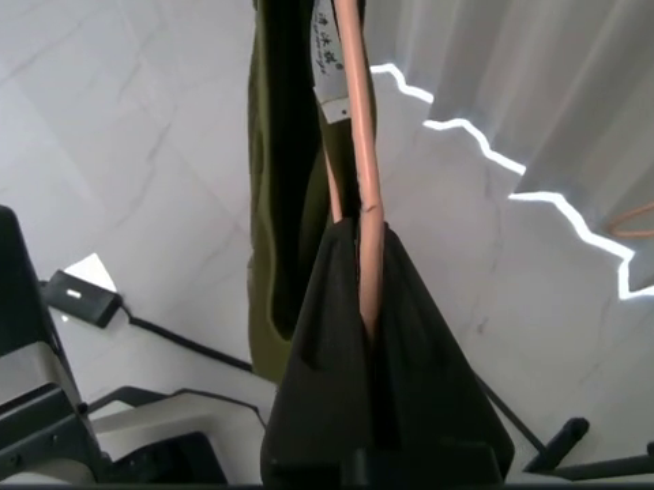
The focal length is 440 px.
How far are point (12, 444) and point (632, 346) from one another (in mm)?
1338

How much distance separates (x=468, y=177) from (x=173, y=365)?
3.499 ft

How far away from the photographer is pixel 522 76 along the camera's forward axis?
124.3 cm

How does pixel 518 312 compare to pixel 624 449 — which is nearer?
pixel 624 449

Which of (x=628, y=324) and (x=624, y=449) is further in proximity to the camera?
(x=628, y=324)

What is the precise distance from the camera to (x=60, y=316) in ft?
3.777

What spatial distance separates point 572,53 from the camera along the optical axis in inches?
43.19

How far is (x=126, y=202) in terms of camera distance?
1.401m

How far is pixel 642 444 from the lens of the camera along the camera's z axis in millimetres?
1035

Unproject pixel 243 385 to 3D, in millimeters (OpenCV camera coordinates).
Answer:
(-211, 354, 1098)

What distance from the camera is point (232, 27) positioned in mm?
1945

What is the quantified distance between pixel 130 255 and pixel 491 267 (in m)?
1.061

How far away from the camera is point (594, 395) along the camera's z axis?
1092 mm

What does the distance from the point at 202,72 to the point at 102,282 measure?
0.972 m

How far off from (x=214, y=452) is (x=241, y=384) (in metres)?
0.287

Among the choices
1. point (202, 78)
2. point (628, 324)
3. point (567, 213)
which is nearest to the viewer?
point (628, 324)

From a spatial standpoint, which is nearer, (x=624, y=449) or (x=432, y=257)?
(x=624, y=449)

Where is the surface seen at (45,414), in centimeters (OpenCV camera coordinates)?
(-27.1, 16.3, 41.2)

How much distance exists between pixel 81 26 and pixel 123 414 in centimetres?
182.0

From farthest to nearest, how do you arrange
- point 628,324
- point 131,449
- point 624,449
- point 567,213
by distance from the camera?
1. point 567,213
2. point 628,324
3. point 624,449
4. point 131,449

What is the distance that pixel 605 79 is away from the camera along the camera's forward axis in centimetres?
105.6

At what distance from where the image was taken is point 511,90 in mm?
1307

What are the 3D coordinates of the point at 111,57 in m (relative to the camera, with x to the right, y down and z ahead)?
(-0.899, -0.780, 1.795)
